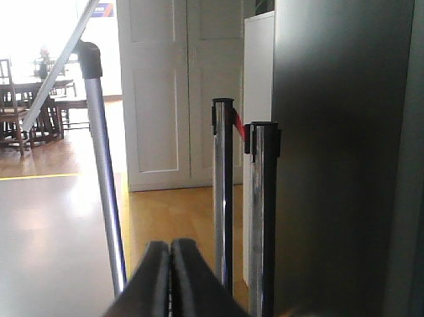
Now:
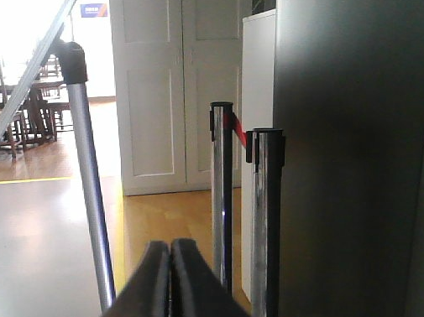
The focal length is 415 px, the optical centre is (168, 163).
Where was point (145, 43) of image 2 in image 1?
[151, 42]
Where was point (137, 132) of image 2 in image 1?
[142, 130]
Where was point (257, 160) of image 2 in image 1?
[254, 151]
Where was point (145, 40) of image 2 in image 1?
[151, 40]
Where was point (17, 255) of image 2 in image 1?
[26, 247]
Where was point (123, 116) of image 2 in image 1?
[129, 113]
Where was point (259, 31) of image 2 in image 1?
[259, 31]
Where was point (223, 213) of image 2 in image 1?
[224, 205]
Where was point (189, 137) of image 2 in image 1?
[193, 134]
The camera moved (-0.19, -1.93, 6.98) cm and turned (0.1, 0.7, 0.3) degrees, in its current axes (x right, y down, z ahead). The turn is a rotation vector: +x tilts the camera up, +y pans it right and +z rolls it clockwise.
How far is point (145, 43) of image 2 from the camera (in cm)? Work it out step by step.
Match in image 1: (151, 42)
Lens distortion: small
Without the rotation = (151, 42) rotated by (-0.1, -0.7, -0.3) degrees = (145, 43)
Shift in x = 145 − 145 = 0 px, too small to triangulate
Depth by eye ≈ 253.5 cm
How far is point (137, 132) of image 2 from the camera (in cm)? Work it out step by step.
Match in image 1: (142, 130)
Lens distortion: small
Without the rotation = (142, 130) rotated by (-0.1, -0.7, -0.3) degrees = (137, 131)
Shift in y = 131 − 132 = -1 px, too small to triangulate
Depth by eye ≈ 266.8 cm
